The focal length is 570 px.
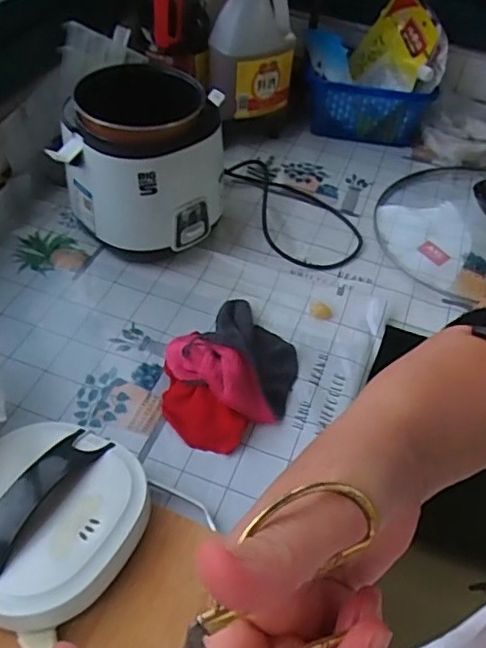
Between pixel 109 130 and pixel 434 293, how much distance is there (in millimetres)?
461

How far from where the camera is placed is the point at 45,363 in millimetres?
657

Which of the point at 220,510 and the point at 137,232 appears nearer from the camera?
the point at 220,510

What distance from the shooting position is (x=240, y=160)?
0.886m

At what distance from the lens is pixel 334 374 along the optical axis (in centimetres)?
67.2

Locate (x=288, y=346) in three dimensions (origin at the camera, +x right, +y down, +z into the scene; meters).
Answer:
(0.055, 0.027, 0.686)

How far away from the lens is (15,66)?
743 millimetres

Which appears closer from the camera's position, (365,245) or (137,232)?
(137,232)

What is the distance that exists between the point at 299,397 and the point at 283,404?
0.99 inches

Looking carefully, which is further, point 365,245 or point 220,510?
point 365,245

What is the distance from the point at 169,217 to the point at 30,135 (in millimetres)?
262

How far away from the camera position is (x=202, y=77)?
88.1 centimetres

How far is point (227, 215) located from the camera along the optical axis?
0.817 metres

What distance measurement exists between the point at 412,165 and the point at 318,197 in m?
0.184

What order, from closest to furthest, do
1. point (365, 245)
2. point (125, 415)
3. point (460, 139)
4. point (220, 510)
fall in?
point (220, 510), point (125, 415), point (365, 245), point (460, 139)

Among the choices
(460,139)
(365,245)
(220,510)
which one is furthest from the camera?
(460,139)

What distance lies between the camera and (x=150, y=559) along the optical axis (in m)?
0.509

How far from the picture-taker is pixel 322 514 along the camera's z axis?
18.3 cm

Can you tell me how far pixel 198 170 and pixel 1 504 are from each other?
43.5 cm

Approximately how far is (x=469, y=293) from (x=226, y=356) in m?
0.370

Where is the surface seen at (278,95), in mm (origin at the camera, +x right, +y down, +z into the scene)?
(58, -375, 924)

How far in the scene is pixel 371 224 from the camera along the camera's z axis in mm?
846

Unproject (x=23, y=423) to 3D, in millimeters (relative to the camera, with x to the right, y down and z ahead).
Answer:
(-234, 106, 610)
